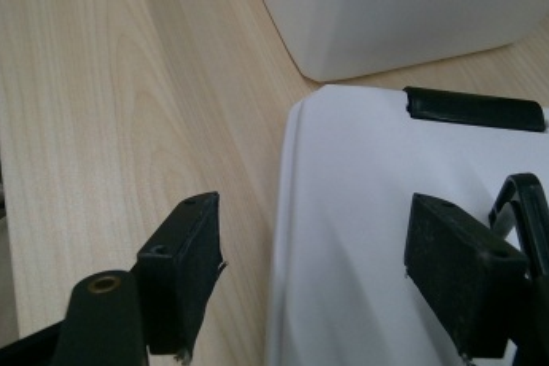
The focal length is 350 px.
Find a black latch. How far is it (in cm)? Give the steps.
Pixel: (471, 110)
Edge pixels: (408, 102), (544, 117)
Span in the image = √((544 - 408)² + (117 - 102)²) = 137 px
Physical span ≈ 6.7 cm
Distance from the camera = focal length · physical span / span in the image = 350 · 6.7 / 137 = 17.1 cm
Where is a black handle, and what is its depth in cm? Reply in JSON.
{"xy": [529, 215], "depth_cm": 8.3}
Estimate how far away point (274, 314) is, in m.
0.13
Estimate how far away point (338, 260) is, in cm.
13.0
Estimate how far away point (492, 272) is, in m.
0.07
